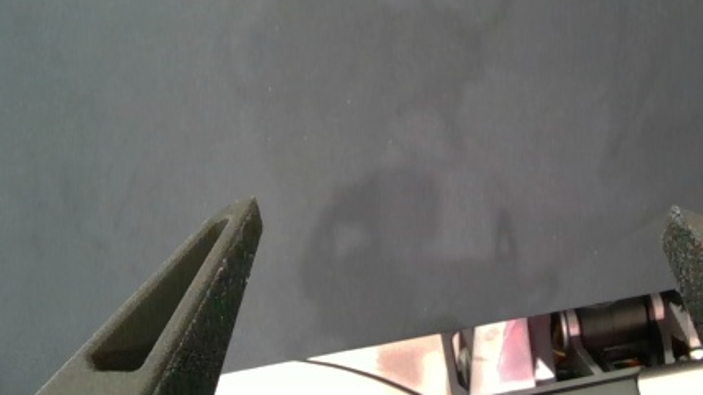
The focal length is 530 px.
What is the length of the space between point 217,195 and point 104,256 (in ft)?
0.249

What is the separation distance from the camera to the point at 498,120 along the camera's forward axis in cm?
31.0

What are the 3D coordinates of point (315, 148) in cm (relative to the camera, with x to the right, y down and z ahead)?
(-2.0, -2.8, 31.7)

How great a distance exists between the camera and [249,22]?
0.314 metres

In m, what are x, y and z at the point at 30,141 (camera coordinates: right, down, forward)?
(-0.180, -0.031, 0.327)

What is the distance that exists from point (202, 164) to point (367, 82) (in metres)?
0.107

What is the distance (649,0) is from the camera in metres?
0.299

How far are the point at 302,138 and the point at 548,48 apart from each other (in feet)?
0.500

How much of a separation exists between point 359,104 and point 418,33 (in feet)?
0.172

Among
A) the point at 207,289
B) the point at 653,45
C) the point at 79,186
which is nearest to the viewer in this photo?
the point at 207,289

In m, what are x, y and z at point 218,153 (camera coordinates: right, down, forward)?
(-0.075, -0.025, 0.321)

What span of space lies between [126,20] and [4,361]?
0.215 m

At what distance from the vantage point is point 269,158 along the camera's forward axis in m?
0.319

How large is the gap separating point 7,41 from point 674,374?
1.532ft

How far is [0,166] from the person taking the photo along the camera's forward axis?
329 millimetres

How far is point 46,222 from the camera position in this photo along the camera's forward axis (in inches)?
12.99

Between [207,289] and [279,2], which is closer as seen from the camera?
[207,289]

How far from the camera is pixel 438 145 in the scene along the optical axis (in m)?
0.313

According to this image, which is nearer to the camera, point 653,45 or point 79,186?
point 653,45

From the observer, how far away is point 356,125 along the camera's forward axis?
315 millimetres

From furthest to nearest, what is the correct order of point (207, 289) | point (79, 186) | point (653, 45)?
point (79, 186)
point (653, 45)
point (207, 289)

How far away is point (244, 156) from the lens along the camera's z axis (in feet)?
1.050
